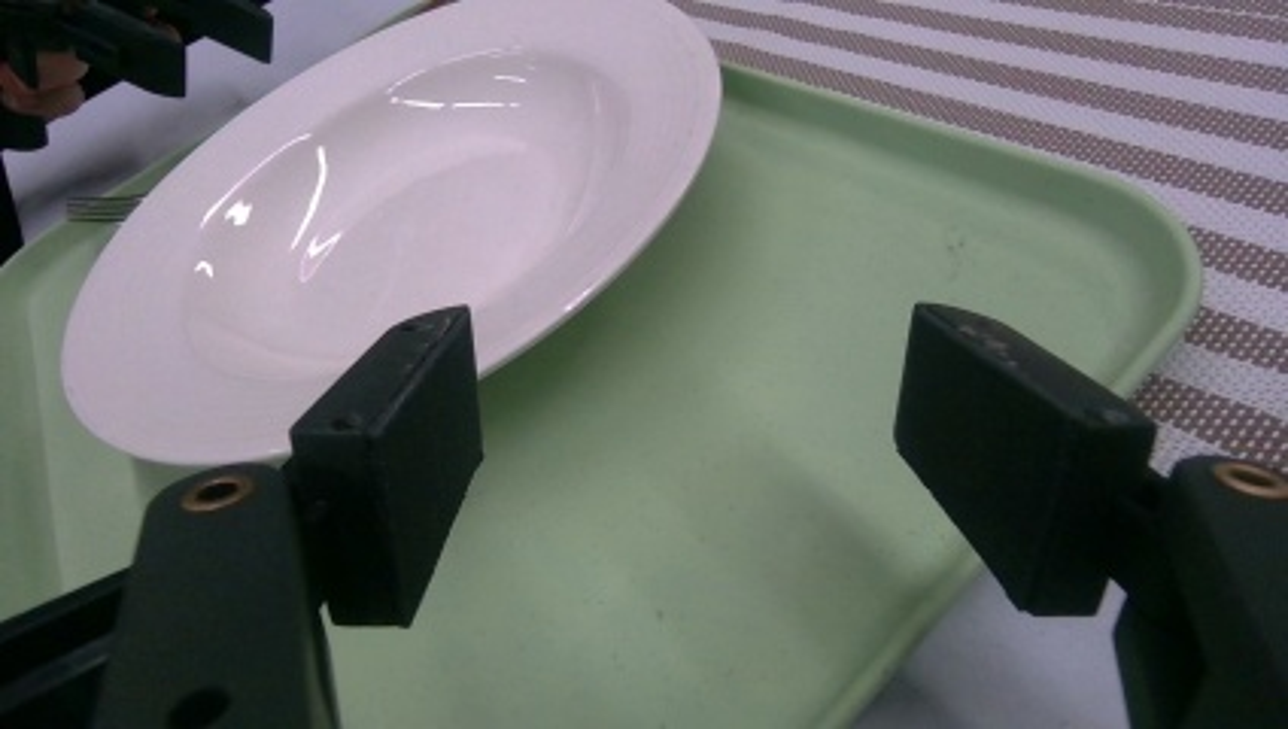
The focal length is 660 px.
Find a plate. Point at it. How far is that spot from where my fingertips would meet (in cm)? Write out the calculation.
Where the fingertips would meet: at (695, 402), depth ≈ 11.2 cm
Plate: at (396, 195), depth ≈ 26.0 cm
Forward = object depth − fingertip depth = 26.0 − 11.2 = 14.8 cm
Right of the fingertips ≈ -10.6 cm
Down from the fingertips ≈ -7.3 cm
Distance = √(forward² + right² + down²) = √(14.8² + (-10.6)² + (-7.3)²) = 19.6 cm
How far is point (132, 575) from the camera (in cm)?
5.8
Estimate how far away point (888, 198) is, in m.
0.184
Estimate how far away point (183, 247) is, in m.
0.226
